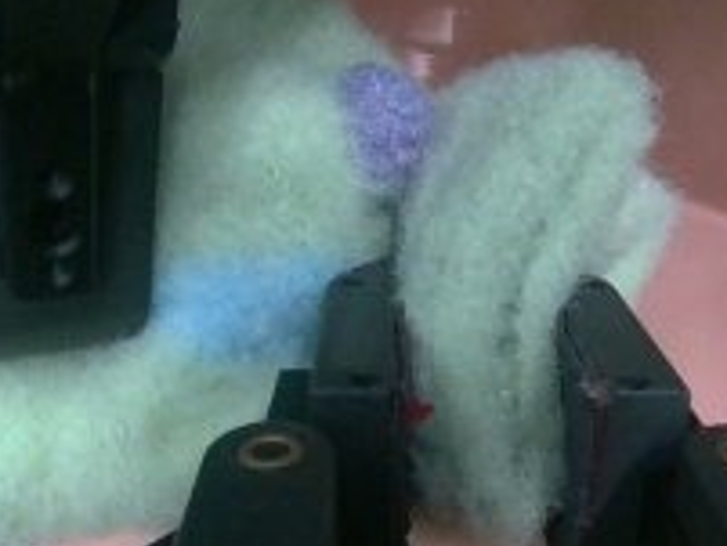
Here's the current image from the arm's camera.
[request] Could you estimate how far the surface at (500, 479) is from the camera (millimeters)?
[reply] 83 mm
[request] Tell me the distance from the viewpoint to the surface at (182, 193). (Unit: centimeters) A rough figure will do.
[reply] 10 cm
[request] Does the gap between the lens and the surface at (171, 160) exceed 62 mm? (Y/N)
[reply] Y
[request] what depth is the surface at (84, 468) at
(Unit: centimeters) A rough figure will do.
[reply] 9 cm
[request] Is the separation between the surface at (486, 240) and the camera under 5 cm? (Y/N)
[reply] N
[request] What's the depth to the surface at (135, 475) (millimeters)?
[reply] 88 mm
